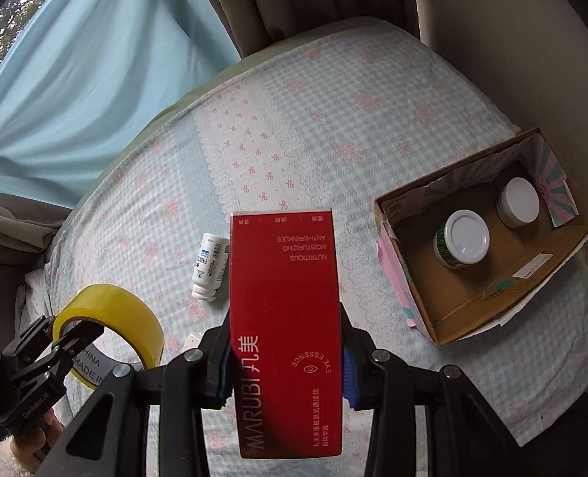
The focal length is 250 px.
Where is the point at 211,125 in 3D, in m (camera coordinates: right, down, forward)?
(-0.182, -0.255, 0.489)

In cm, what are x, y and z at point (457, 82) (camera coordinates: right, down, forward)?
(33.4, -31.7, 33.9)

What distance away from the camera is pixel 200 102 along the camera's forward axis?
0.509 meters

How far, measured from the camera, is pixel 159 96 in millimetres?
695

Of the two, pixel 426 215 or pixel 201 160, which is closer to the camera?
pixel 426 215

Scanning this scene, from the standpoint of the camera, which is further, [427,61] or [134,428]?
[427,61]

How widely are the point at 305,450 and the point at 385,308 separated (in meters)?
0.277

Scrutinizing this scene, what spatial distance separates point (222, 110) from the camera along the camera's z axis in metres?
0.491

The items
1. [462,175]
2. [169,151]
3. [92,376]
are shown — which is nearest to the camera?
[92,376]

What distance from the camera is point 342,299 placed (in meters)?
0.340

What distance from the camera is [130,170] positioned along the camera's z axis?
54.8cm

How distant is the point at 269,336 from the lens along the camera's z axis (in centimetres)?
8.4

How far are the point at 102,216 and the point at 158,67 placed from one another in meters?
0.535

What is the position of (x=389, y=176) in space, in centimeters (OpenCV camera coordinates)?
(14.8, -9.7, 35.2)

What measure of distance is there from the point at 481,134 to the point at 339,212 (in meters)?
0.307

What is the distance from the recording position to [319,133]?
406 millimetres

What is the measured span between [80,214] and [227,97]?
62.8cm

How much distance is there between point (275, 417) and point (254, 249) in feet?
0.220

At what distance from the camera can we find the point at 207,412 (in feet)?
1.134

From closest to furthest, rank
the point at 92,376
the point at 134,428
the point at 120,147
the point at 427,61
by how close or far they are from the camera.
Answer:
the point at 134,428 < the point at 92,376 < the point at 427,61 < the point at 120,147

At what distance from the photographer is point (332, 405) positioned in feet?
0.253

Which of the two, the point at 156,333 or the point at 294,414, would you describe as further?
the point at 156,333

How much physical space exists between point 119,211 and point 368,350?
0.670 meters
